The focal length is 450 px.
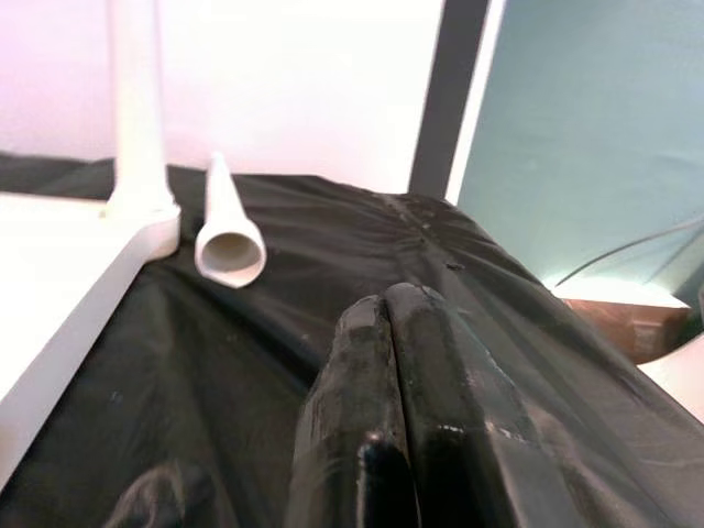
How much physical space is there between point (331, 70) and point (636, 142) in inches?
22.78

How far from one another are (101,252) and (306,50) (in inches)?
18.79

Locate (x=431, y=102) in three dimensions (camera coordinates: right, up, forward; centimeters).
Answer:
(12.6, 25.4, 72.7)

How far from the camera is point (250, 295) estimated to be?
319mm

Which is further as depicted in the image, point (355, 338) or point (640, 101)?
point (640, 101)

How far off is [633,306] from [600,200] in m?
0.258

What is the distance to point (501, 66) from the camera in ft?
2.411

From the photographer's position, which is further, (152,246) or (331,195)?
(331,195)

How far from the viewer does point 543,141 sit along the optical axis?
0.800 meters

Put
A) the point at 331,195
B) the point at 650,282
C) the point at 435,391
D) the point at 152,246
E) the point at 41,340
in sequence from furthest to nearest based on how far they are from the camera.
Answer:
the point at 650,282 → the point at 331,195 → the point at 152,246 → the point at 41,340 → the point at 435,391

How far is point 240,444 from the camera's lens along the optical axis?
19.9 cm

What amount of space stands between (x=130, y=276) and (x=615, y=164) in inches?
33.36

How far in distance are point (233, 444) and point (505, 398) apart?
0.169 meters

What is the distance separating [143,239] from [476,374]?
34.6cm

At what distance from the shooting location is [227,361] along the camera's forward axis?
0.253 m

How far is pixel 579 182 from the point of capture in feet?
2.741

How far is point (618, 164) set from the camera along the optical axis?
0.833m

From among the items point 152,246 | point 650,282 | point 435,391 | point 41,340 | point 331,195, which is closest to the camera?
point 435,391

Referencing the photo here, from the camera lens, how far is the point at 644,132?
0.818 metres

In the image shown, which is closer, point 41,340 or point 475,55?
point 41,340

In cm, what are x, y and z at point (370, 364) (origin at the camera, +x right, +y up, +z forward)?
(0.2, -1.6, 6.7)

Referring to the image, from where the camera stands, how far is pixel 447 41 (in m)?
0.681

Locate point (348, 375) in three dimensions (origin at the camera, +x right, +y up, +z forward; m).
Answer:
(-0.001, -0.017, 0.066)
